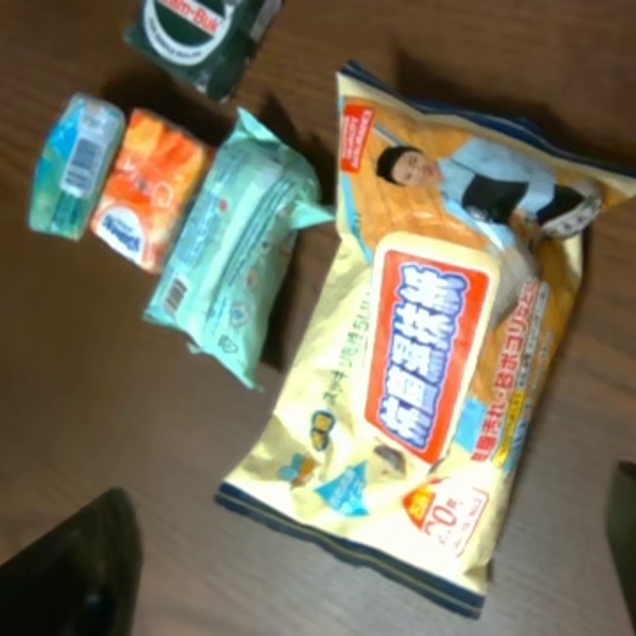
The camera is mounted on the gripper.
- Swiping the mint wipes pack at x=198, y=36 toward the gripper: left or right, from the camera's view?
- right
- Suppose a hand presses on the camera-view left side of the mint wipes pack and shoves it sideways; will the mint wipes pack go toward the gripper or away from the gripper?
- toward the gripper
